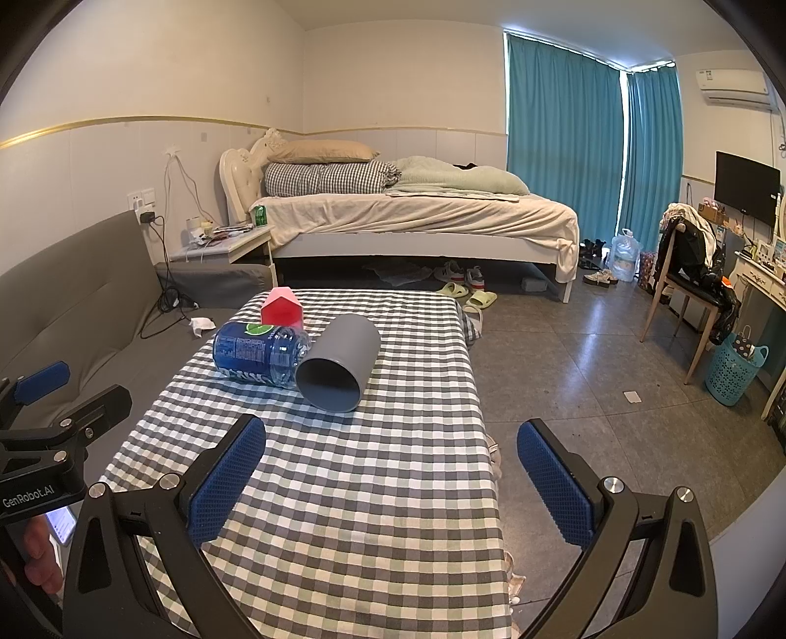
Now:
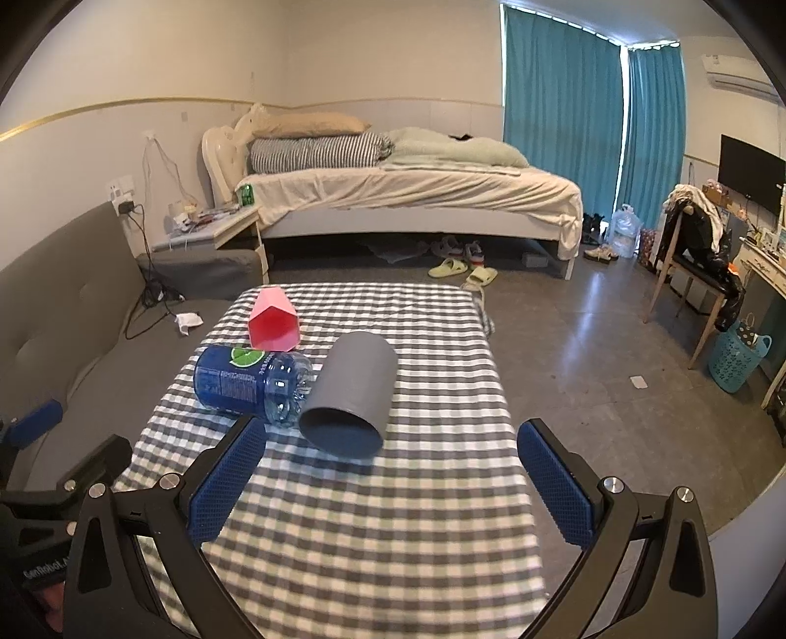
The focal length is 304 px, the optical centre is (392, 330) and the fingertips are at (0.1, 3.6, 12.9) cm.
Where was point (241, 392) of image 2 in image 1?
[252, 354]
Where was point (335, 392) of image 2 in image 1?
[326, 349]
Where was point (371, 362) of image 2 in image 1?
[357, 334]
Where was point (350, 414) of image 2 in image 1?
[337, 364]
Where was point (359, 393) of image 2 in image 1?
[345, 353]
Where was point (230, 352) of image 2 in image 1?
[245, 326]
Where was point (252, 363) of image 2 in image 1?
[262, 332]
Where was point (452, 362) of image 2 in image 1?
[430, 347]
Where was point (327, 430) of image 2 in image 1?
[318, 388]
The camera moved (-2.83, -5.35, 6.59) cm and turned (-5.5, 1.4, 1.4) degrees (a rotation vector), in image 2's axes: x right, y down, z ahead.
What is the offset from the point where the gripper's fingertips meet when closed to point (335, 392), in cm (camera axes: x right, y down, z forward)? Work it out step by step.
In image 1: (326, 349)
Lens distortion: small
With the camera's turn undone = (326, 349) rotated by (5.5, -1.4, -1.4) degrees = (318, 322)
Shift in y = 322 - 392 = -70 px
Pixels from centre = 322 - 330 = -8 px
Depth = (focal length * move down - pixels from centre * move ahead) / shift = (304 * (-5.35) - (-8) * 6.59) / (-70) = (-1626.4 - (-52.72)) / (-70) = -1573.68 / (-70) = 22.5 cm
Right of the camera ~ -4.4 cm
Down from the camera ~ 4.8 cm
From the fingertips = (right, down, depth) - fingertips = (-4.4, 4.8, 22.5) - (0.1, 3.6, 12.9) = (-4.5, 1.2, 9.6) cm
Between the fingers? no
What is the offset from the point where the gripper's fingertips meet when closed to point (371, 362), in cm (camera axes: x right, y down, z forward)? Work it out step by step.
In image 1: (357, 334)
Lens distortion: small
With the camera's turn undone = (357, 334) rotated by (5.5, -1.4, -1.4) degrees = (349, 306)
Shift in y = 306 - 362 = -56 px
Pixels from centre = 306 - 330 = -24 px
Depth = (focal length * move down - pixels from centre * move ahead) / shift = (304 * (-5.35) - (-24) * 6.59) / (-56) = (-1626.4 - (-158.16)) / (-56) = -1468.24 / (-56) = 26.2 cm
Right of the camera = (x - centre x) * depth / focal length = (371 - 392) * 26.2 / 304 = -1.8 cm
Down from the camera = (y - centre y) * depth / focal length = (362 - 330) * 26.2 / 304 = 2.8 cm
From the fingertips = (right, down, depth) - fingertips = (-1.8, 2.8, 26.2) - (0.1, 3.6, 12.9) = (-1.9, -0.8, 13.3) cm
Between the fingers? no
